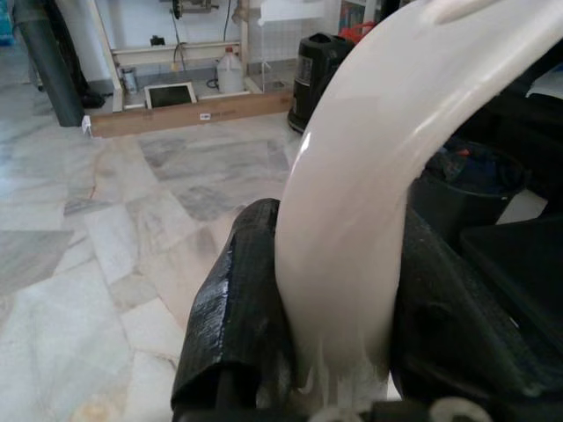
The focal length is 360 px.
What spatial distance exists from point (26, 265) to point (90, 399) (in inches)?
19.27

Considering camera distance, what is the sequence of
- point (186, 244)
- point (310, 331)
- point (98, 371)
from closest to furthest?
point (310, 331)
point (98, 371)
point (186, 244)

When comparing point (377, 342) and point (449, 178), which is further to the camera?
point (449, 178)

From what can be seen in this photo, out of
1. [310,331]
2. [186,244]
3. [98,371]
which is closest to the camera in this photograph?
[310,331]

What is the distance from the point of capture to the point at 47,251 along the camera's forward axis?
105.3cm

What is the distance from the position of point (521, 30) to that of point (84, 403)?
91.3 centimetres

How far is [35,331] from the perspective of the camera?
2.782ft

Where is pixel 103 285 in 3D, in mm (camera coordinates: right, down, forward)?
(-484, 215, 954)

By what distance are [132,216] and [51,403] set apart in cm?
58.2

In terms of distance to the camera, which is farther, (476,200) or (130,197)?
(130,197)

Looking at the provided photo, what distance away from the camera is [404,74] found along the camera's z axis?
8.4 cm

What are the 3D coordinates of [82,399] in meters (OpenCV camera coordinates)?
(-0.416, 0.403, 0.734)

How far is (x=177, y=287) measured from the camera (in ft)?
3.100

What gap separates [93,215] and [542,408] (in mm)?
1289

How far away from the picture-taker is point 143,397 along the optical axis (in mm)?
735

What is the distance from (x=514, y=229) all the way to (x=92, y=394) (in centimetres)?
99.6

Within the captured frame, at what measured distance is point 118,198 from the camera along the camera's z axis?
4.131 ft

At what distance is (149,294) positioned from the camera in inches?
36.62

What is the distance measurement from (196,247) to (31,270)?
458mm

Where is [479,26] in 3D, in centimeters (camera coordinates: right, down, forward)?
(4.0, -3.6, 7.3)

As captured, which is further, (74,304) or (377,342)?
(74,304)

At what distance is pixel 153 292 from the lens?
935mm

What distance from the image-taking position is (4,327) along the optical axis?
85.8 centimetres
